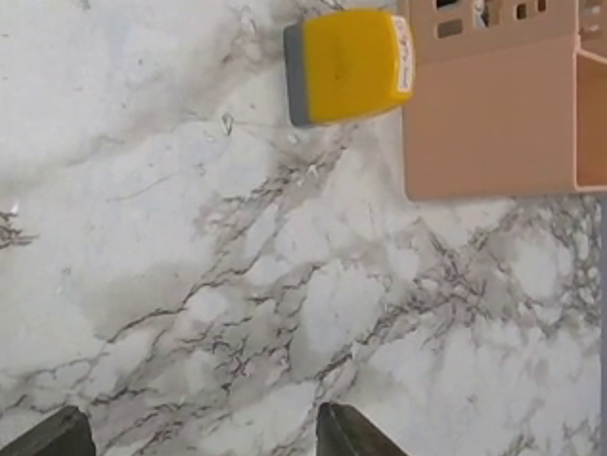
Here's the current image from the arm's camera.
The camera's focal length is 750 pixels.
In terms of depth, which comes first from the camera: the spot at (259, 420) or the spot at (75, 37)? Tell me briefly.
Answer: It looks like the spot at (75, 37) is nearer.
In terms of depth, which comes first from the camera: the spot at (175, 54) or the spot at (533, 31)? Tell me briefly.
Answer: It looks like the spot at (175, 54) is nearer.
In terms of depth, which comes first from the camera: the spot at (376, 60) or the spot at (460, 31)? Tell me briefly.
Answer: It looks like the spot at (376, 60) is nearer.
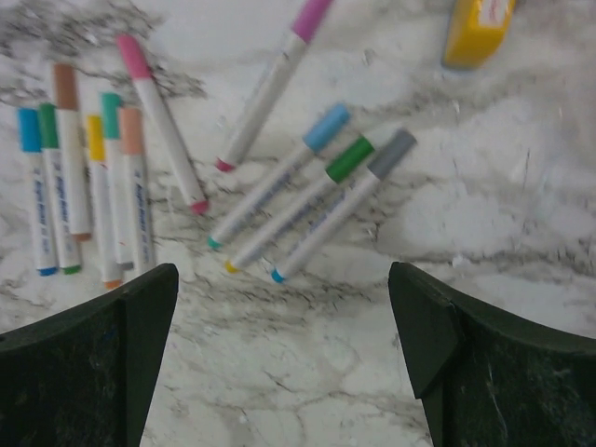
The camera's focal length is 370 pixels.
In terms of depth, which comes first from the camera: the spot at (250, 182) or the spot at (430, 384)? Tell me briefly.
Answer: It looks like the spot at (430, 384) is nearer.
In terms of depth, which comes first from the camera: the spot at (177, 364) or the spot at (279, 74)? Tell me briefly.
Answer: It looks like the spot at (279, 74) is nearer.
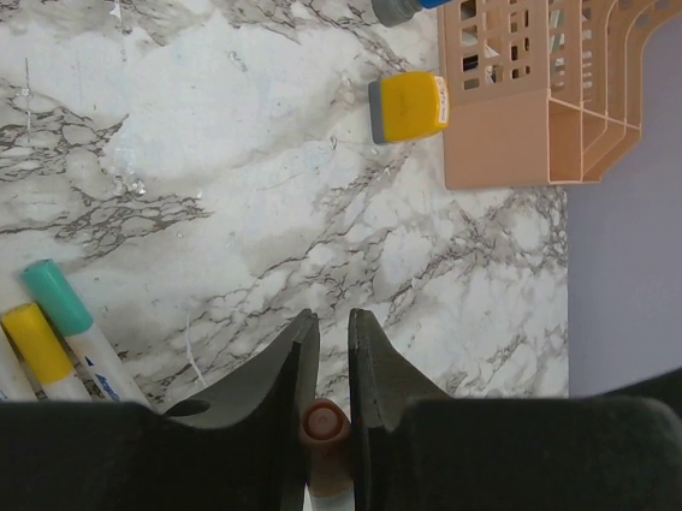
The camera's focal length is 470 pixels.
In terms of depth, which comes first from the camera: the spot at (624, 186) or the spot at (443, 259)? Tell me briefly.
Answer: It looks like the spot at (443, 259) is nearer.
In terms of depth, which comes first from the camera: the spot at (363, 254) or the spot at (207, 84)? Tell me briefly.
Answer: It looks like the spot at (207, 84) is nearer.
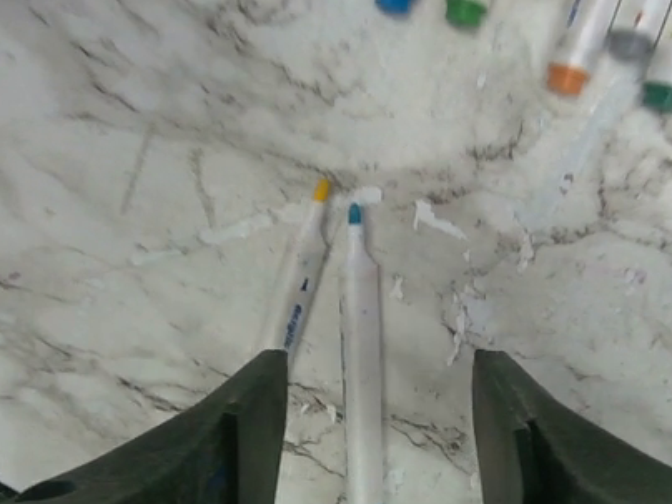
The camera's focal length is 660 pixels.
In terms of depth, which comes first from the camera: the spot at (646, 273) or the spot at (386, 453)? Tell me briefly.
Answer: It looks like the spot at (646, 273) is nearer.
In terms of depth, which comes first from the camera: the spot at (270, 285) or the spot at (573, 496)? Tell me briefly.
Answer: It looks like the spot at (573, 496) is nearer.
